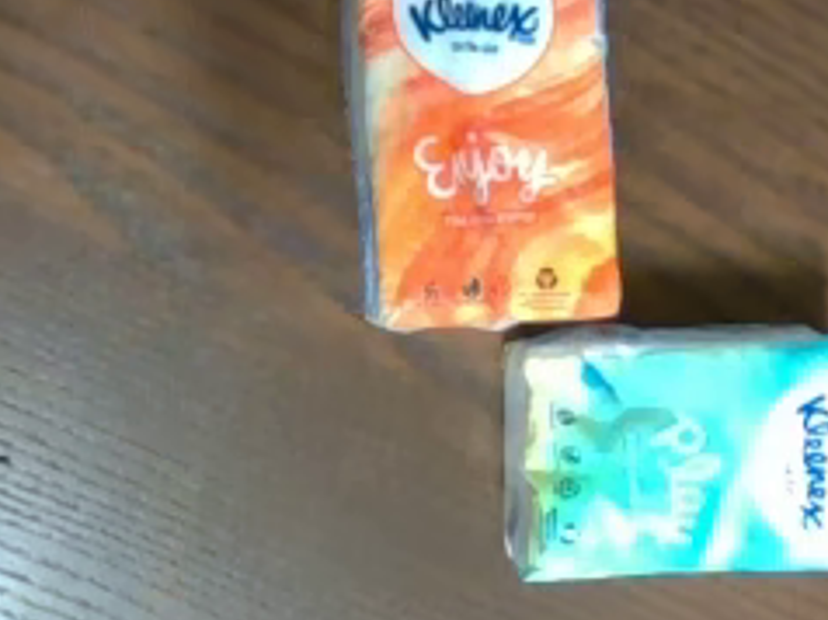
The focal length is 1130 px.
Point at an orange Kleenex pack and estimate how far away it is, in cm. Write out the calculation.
Pixel: (478, 29)
Opposite edges: (358, 149), (608, 133)
Size in the image = sqrt((608 - 358)^2 + (149 - 133)^2) = 251 px
True size: about 5.3 cm
Distance from the camera = focal length * true size / size in the image = 1130 * 5.3 / 251 = 23.9 cm
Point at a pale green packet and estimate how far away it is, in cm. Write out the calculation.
Pixel: (680, 430)
Opposite edges: (681, 332), (681, 572)
Size in the image = 572 - 332 = 240 px
True size: about 5.1 cm
Distance from the camera = focal length * true size / size in the image = 1130 * 5.1 / 240 = 24.0 cm
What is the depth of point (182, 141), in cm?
25.4
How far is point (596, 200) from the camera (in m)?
0.24
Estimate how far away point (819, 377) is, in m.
0.24
